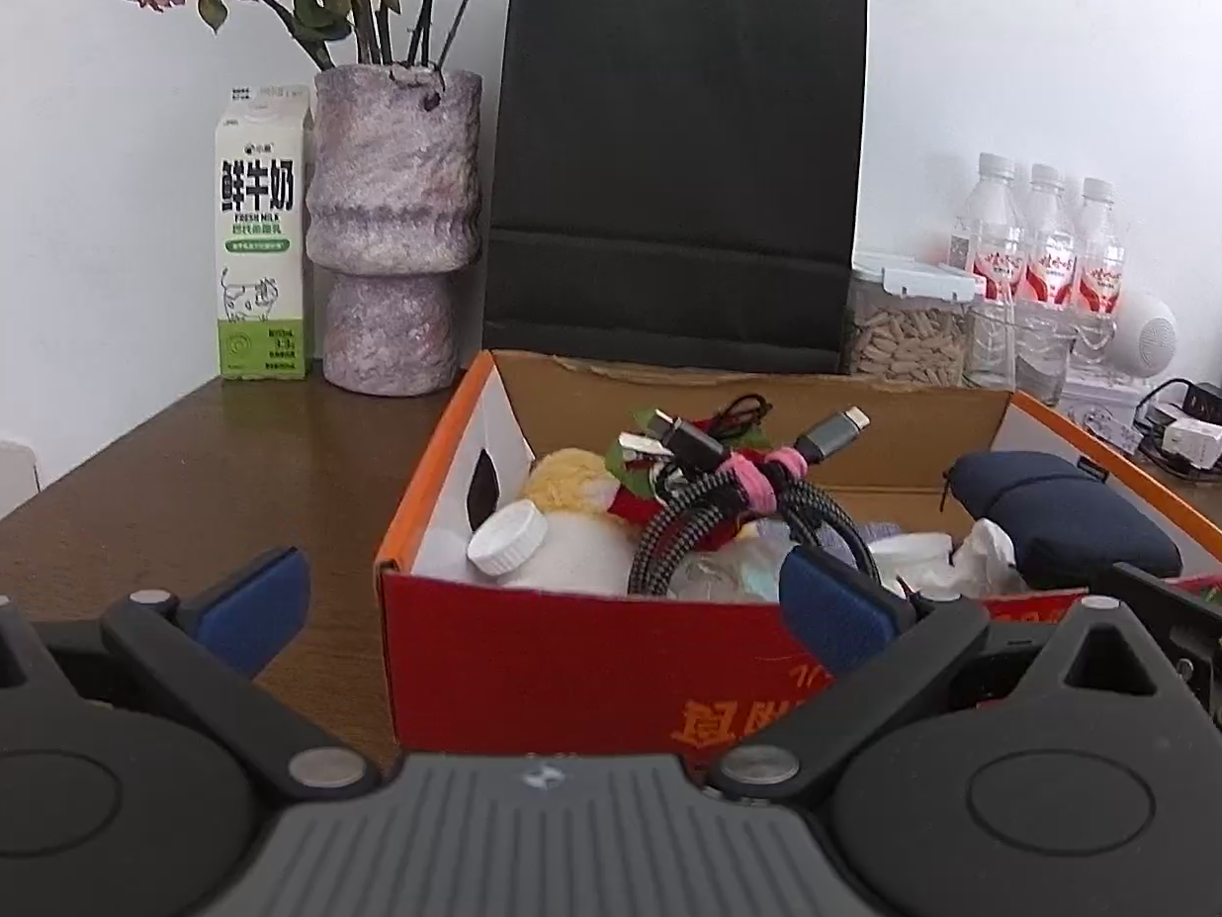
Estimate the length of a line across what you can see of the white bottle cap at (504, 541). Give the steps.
Real size ≈ 2.9 cm
Edge pixels: (478, 568), (538, 509)
Size in the image = √((538 − 478)² + (568 − 509)²) = 84 px
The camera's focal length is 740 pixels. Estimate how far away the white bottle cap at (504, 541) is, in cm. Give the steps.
Distance from the camera = focal length × real size ÷ size in the image = 740 × 2.9 ÷ 84 = 25.5 cm
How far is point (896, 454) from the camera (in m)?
0.408
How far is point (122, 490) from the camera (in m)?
0.364
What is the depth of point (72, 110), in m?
0.614
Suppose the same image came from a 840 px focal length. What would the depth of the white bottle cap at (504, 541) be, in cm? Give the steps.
Distance from the camera = focal length × real size ÷ size in the image = 840 × 2.9 ÷ 84 = 29.0 cm
